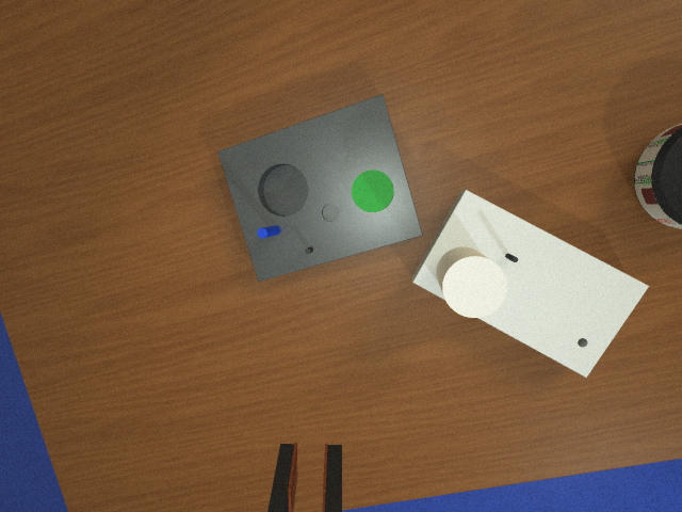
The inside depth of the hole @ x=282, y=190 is 15 mm.
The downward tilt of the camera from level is 79°.
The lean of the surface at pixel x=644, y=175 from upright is 0°.
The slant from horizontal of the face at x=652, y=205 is 90°.
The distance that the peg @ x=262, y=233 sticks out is 38 mm.
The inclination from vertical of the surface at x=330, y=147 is 90°.
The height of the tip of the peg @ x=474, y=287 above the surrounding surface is 65 mm.
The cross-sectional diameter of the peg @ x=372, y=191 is 35 mm.
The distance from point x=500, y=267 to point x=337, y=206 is 144 mm.
